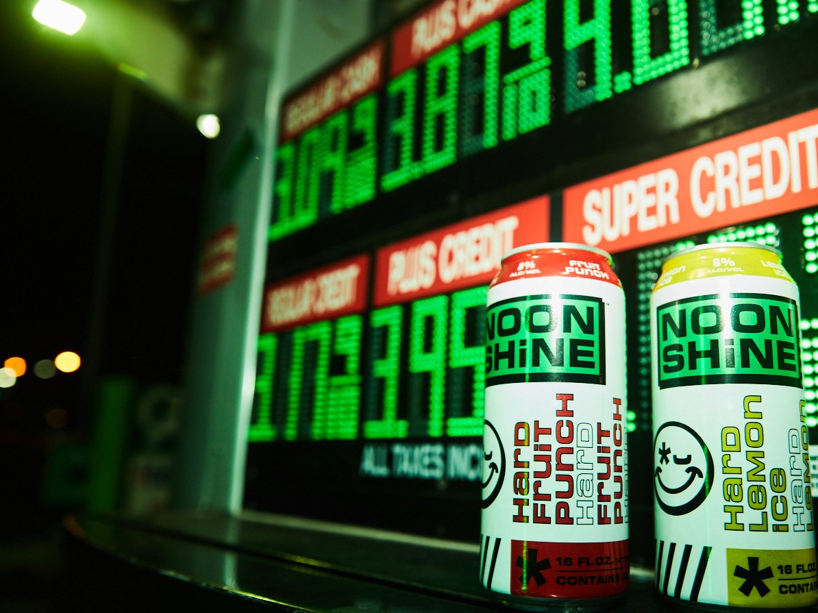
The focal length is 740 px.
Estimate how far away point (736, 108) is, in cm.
42.8
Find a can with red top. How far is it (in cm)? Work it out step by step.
Pixel: (554, 433)
Opposite edges: (554, 242), (557, 612)
Size in the image = sqrt((557 - 554)**2 + (612 - 242)**2) = 370 px
Physical size ~ 15.8 cm
Depth = focal length * physical size / size in the image = 740 * 15.8 / 370 = 31.6 cm
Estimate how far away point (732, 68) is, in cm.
43.4
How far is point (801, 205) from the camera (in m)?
0.388
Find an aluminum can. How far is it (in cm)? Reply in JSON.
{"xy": [731, 436], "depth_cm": 29.6}
